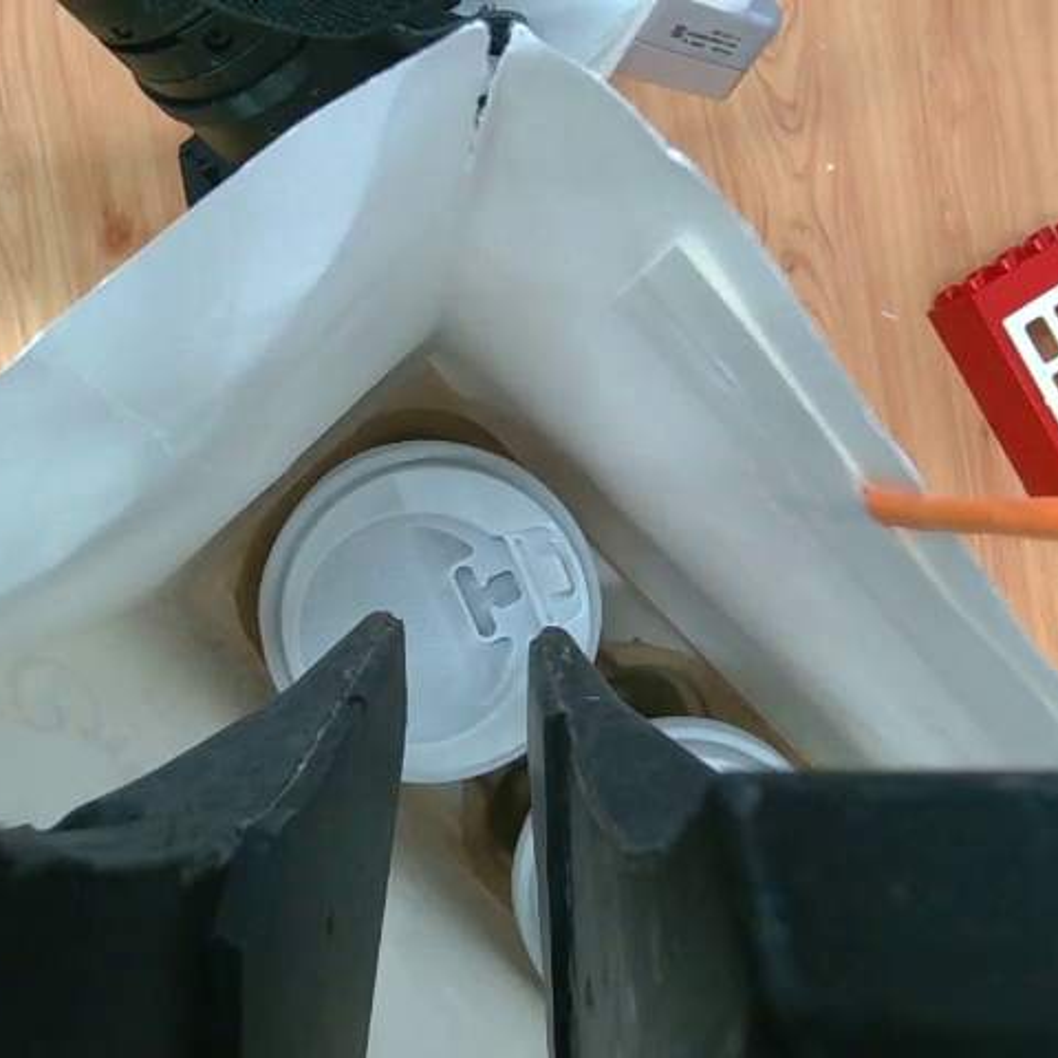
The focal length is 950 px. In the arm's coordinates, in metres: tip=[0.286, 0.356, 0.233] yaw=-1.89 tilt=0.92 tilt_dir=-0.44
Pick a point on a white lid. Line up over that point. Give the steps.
White lid: at (430, 538)
Spot straight below the gripper: (422, 602)
Offset right in the picture ≈ 0.003 m
Offset up in the picture ≈ 0.018 m
Picture right, in the arm's axes = (cos(yaw), sin(yaw)) = (cos(-1.89), sin(-1.89)) = (-0.314, -0.949)
Picture up, in the arm's axes = (-sin(yaw), cos(yaw)) = (0.949, -0.314)
Move = offset right · picture right + offset up · picture up = 0.003 · (-0.314, -0.949) + 0.018 · (0.949, -0.314) = (0.016, -0.008) m
New position = tip + move = (0.286, 0.356) + (0.016, -0.008) = (0.302, 0.348) m
Length of the move = √(0.016² + (-0.008)²) = 0.018 m
Already lined up (within 0.02 m)? 0.018 < 0.02, so yes
